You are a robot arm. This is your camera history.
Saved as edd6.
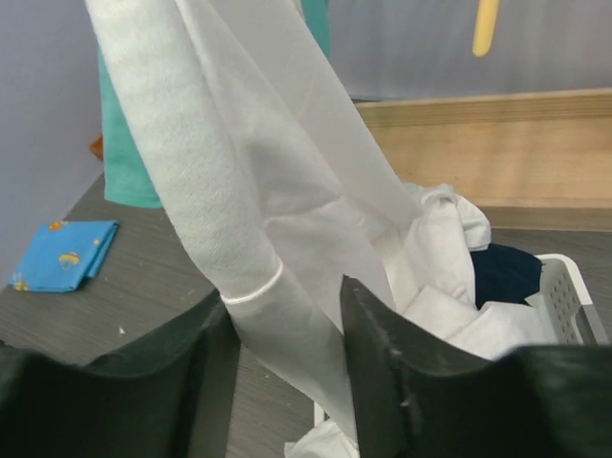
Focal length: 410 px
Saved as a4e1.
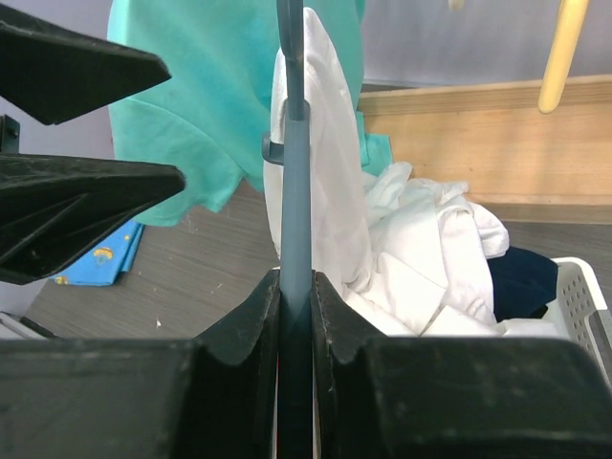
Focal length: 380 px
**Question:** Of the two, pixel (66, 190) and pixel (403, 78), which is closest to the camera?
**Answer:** pixel (66, 190)

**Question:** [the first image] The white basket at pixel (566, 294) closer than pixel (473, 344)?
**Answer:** nope

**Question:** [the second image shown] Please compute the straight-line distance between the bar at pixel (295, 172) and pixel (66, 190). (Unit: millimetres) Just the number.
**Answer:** 88

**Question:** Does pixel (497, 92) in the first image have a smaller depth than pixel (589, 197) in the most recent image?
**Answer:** nope

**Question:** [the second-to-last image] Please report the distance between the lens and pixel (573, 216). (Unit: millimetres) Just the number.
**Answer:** 542

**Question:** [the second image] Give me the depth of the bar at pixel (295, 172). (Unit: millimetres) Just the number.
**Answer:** 138

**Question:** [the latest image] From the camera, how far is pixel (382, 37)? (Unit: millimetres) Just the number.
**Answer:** 708

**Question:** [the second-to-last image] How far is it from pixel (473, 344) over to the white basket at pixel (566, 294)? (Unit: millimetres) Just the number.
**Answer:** 210

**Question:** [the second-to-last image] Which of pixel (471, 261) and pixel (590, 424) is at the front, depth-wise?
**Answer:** pixel (590, 424)

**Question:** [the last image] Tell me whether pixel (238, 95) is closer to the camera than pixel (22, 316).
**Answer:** yep

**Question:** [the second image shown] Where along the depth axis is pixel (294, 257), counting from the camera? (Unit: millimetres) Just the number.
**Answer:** 123

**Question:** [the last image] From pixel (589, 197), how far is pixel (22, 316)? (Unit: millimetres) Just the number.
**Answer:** 1034

